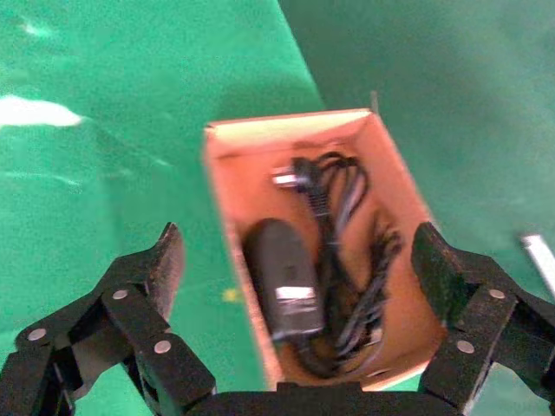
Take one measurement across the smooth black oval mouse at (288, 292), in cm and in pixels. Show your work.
True size ≈ 10.8 cm
Opposite edges: (263, 219), (304, 337)
Size in the image = √((304 − 263)² + (337 − 219)²) = 125 px
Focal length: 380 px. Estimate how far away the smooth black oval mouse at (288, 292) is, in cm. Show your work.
Distance from the camera = focal length × true size ÷ size in the image = 380 × 10.8 ÷ 125 = 32.8 cm
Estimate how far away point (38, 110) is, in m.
0.344
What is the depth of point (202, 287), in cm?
31.7
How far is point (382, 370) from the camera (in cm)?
31.6
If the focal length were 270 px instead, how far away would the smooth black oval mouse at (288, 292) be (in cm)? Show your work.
Distance from the camera = focal length × true size ÷ size in the image = 270 × 10.8 ÷ 125 = 23.3 cm
